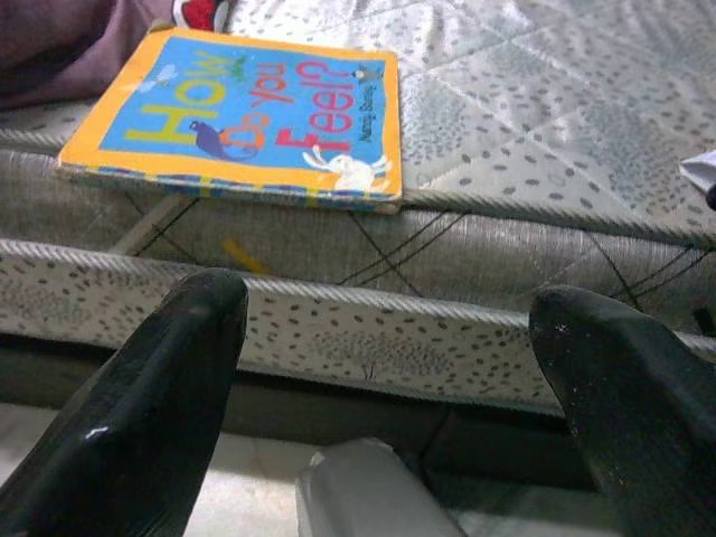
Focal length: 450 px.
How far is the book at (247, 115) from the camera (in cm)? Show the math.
Real span ~ 18.7 cm
Edges: (101, 97), (400, 134)
Apparent span = sqrt((400 - 101)**2 + (134 - 97)**2) = 301 px
Depth = focal length * real span / apparent span = 450 * 18.7 / 301 = 28.0 cm
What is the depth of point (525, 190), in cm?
27.3
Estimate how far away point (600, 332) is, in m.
0.075
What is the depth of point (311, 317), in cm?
31.5
